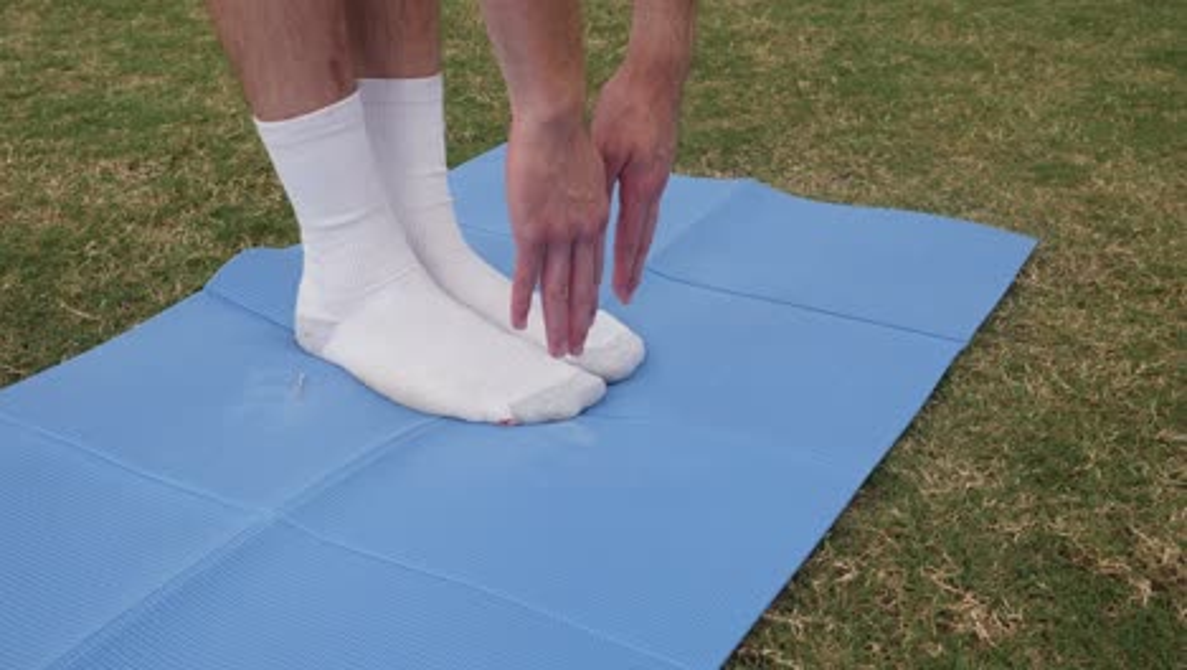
Less than 2m from the camera: is that where the white sock at (396, 290) is? -> yes
Quick one: depth of the spot at (353, 455) in meters? Tell me briefly. -> Around 1.43m.
How far off is the spot at (995, 295) from whoever took this picture in meters? Tell me briefly. -> 1.63m or so.
Is the camera more than 0.8m away from the spot at (876, 356)? -> yes
